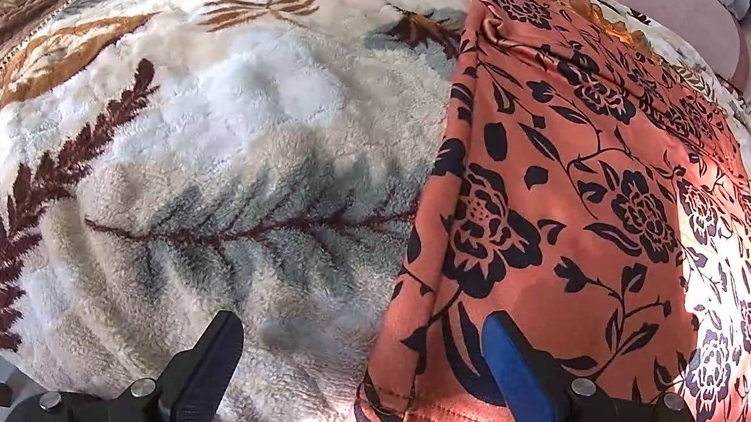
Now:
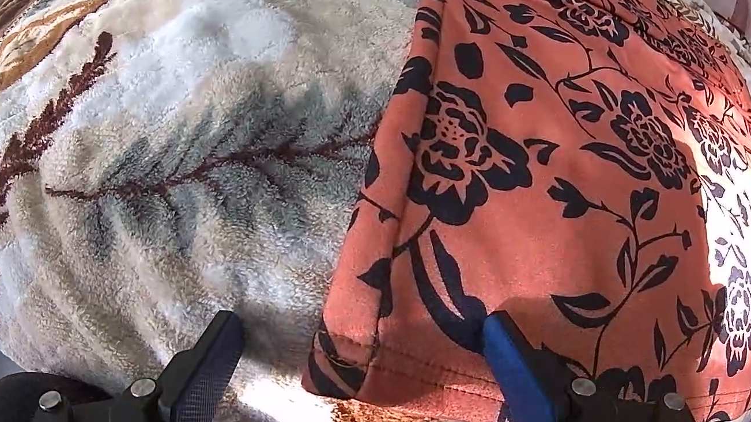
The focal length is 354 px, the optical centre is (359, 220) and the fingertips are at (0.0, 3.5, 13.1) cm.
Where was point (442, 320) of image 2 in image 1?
[462, 377]
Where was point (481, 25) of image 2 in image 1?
[507, 104]
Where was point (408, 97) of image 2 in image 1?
[446, 179]
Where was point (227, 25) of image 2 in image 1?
[277, 79]
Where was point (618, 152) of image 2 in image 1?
[615, 231]
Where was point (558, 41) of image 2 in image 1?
[572, 122]
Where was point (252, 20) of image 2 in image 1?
[302, 79]
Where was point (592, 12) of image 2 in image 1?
[604, 91]
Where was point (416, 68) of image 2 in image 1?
[452, 150]
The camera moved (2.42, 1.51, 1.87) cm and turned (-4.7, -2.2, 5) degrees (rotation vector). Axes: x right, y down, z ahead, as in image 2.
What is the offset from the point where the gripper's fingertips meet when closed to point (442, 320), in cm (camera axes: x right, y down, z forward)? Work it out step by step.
In image 1: (462, 377)
Lens distortion: too large to triangulate
Depth ≈ 11.5 cm
Right of the camera ≈ 2.8 cm
Down from the camera ≈ 3.4 cm
From the fingertips = (right, down, depth) - fingertips = (2.8, 3.4, 11.5) - (0.0, 3.5, 13.1) = (2.8, -0.1, -1.6) cm
Would closing now pinch that exact spot? maybe
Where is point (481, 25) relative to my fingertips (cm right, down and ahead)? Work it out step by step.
In image 1: (507, 104)
Lens distortion: too large to triangulate
Depth ≈ 17.6 cm
Right of the camera ≈ 7.1 cm
Down from the camera ≈ -11.4 cm
From the fingertips = (right, down, depth) - fingertips = (7.1, -11.4, 17.6) - (0.0, 3.5, 13.1) = (7.1, -14.9, 4.5) cm
Would closing now pinch that exact spot? no
